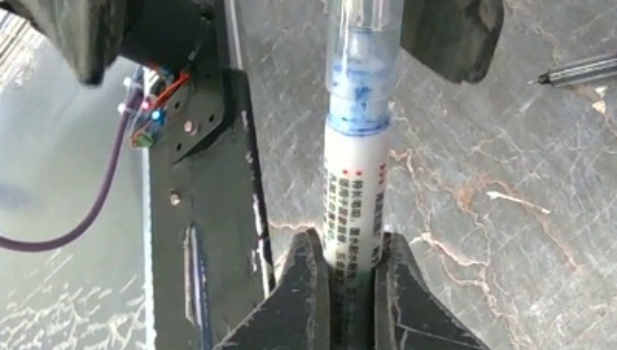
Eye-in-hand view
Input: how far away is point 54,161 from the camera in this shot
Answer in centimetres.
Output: 70.5 cm
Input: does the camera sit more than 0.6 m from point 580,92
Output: nope
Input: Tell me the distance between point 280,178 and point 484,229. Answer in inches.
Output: 6.2 in
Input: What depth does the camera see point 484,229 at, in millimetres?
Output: 297 mm
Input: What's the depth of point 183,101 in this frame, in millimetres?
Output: 522 mm
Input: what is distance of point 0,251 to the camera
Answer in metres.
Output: 0.741 m
